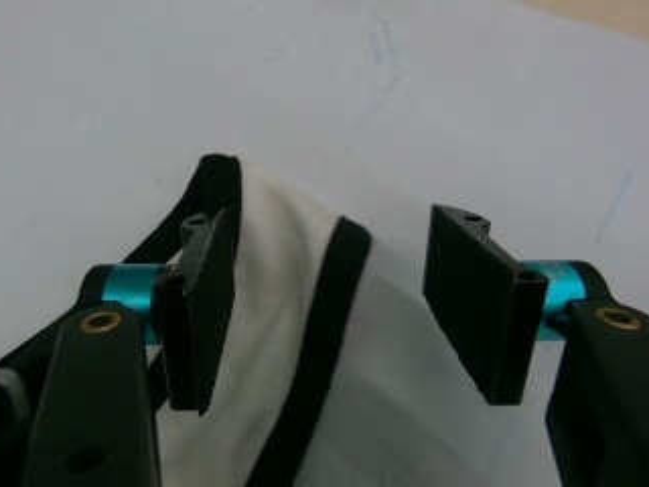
Relative to the camera, the spot at (422, 461) sits at a depth of 4 inches.
Relative to the camera, the spot at (179, 45) sits at a depth of 6 inches.
Relative to the camera, the spot at (197, 467) sits at a depth of 4 inches.
Relative to the camera, the spot at (325, 406) sits at a depth of 4 inches.
Relative to the camera, the spot at (165, 116) sits at a depth of 6 inches.
